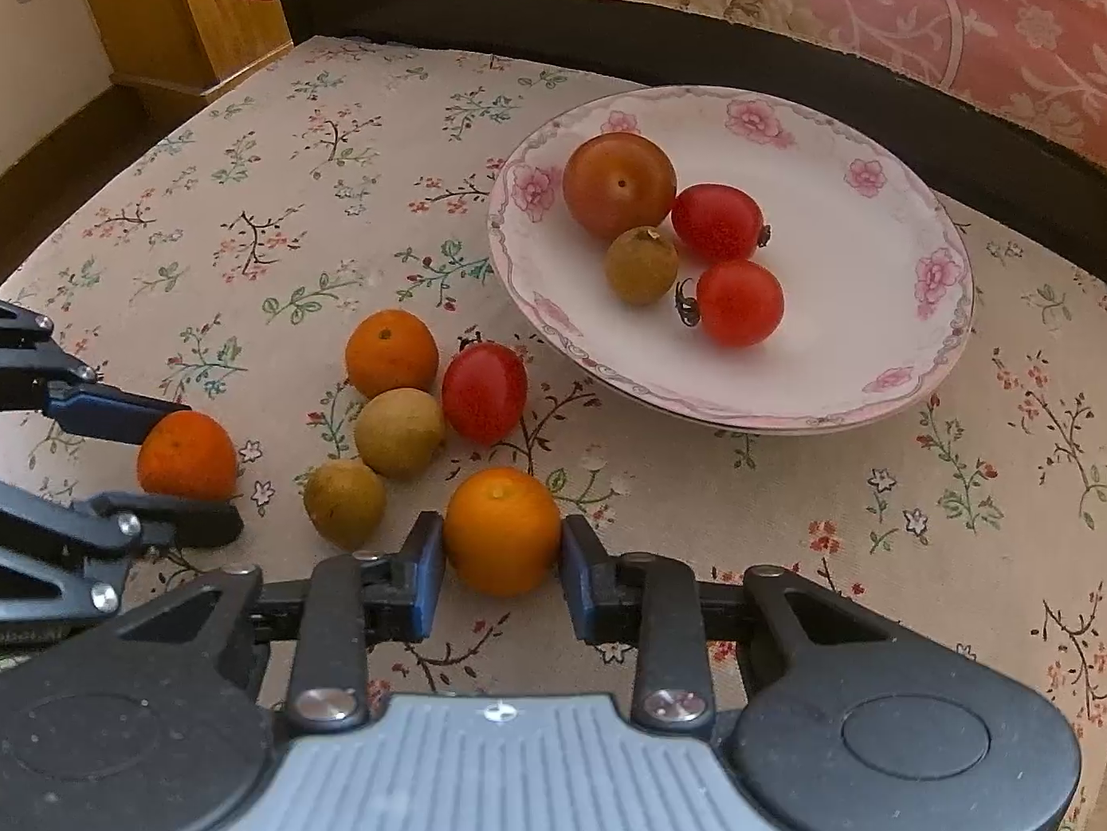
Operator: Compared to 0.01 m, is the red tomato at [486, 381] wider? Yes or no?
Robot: yes
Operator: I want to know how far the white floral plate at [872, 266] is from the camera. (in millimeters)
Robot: The depth is 196 mm.
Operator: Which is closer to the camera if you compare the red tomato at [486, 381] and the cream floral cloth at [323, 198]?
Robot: The red tomato, it seems.
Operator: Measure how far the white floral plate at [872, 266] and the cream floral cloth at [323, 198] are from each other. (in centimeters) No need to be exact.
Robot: I'd say 25 cm.
